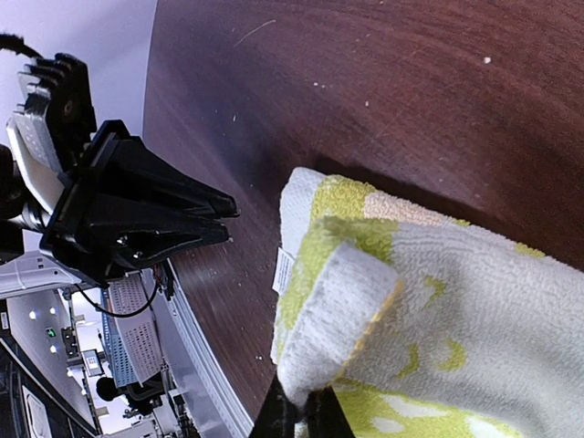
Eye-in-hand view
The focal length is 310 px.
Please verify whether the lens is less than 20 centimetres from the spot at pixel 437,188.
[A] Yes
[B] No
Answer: A
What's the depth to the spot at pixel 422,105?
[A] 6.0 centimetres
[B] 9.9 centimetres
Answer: B
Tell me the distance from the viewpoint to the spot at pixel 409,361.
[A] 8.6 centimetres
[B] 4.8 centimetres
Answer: A
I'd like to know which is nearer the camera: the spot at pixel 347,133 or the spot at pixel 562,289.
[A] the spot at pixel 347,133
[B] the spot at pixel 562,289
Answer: B
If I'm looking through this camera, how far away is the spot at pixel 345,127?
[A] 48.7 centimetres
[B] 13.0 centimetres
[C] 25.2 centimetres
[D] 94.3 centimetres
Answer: B
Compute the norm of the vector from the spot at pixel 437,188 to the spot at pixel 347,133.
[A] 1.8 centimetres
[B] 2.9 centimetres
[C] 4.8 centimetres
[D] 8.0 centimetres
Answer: C
